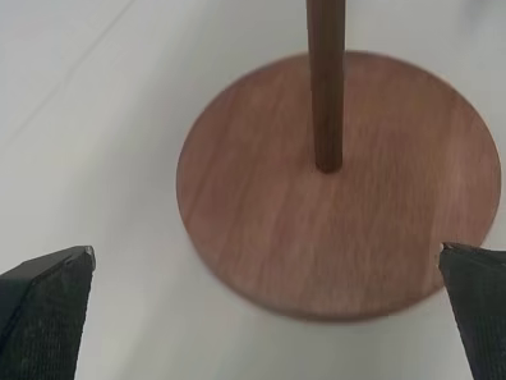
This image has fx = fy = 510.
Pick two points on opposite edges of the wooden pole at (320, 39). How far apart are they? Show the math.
Physical size ≈ 1.2 cm
Endpoints: (308, 39), (344, 39)
Apparent size = 344 - 308 = 36 px
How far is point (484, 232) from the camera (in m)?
0.194
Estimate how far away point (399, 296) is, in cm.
19.1
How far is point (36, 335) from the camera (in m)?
0.074
